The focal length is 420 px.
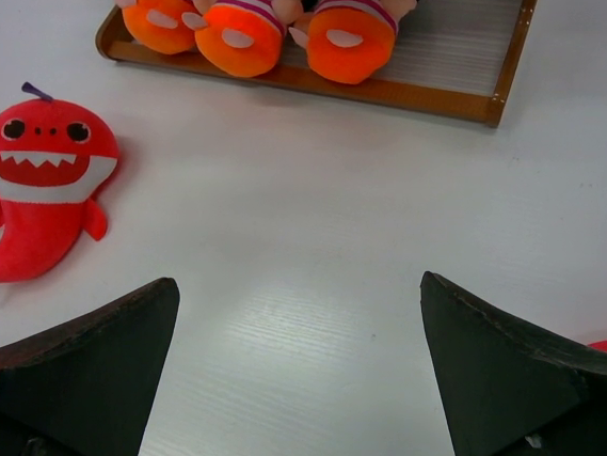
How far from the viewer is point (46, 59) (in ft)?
2.00

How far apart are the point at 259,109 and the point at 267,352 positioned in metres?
0.26

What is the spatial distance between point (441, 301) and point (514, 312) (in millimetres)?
230

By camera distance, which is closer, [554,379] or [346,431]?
[554,379]

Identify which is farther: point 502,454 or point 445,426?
point 445,426

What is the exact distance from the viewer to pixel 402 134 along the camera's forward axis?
0.40 m

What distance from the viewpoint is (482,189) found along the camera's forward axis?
36.0 cm

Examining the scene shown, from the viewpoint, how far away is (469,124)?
387 mm

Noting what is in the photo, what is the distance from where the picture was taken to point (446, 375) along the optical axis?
0.397ft

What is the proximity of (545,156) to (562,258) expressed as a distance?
0.09 m

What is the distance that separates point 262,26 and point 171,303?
1.074 feet

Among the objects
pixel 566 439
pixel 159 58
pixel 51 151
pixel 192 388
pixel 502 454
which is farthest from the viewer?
pixel 159 58

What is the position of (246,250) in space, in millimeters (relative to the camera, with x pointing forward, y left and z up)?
(402, 53, -21)

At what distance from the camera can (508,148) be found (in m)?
0.37

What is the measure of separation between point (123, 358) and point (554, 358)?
3.83 inches

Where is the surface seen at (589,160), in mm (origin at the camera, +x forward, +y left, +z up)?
(344, -239, 56)

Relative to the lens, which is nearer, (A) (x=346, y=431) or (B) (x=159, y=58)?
(A) (x=346, y=431)

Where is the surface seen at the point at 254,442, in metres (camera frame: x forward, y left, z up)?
(0.335, 0.039, -0.171)

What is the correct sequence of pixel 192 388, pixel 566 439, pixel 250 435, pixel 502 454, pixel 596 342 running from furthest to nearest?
pixel 192 388, pixel 250 435, pixel 596 342, pixel 502 454, pixel 566 439

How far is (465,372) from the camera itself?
0.344 ft

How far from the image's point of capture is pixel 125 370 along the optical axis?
0.11 metres

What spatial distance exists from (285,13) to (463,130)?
199mm

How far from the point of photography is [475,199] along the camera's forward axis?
359 millimetres
